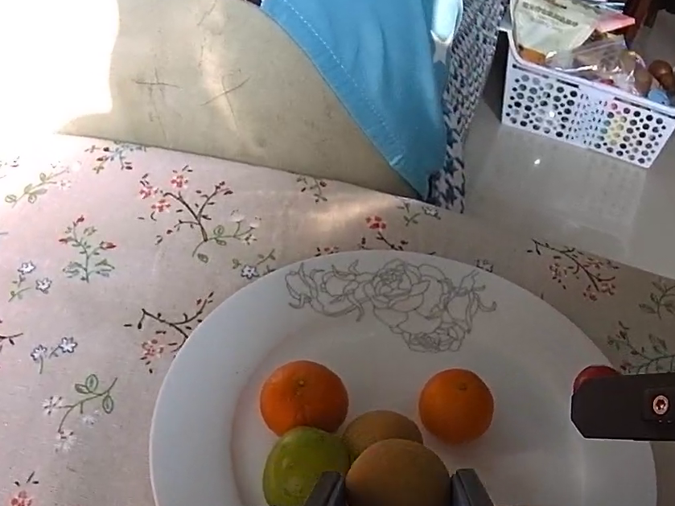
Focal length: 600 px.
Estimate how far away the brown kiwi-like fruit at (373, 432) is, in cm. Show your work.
Physical span: about 2.7 cm
Edges: (343, 440), (413, 422)
Span in the image = sqrt((413 - 343)^2 + (440 - 422)^2) = 72 px
Distance = focal length * physical span / span in the image = 600 * 2.7 / 72 = 22.5 cm
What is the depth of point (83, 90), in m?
0.321
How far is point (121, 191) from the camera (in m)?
0.312
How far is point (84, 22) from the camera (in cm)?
28.7
